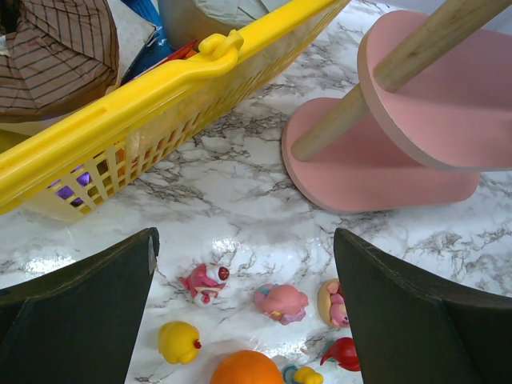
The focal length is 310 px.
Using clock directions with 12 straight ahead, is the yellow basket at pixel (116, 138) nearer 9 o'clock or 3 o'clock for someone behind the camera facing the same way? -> 9 o'clock
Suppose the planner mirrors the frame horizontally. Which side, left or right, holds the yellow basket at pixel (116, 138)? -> right
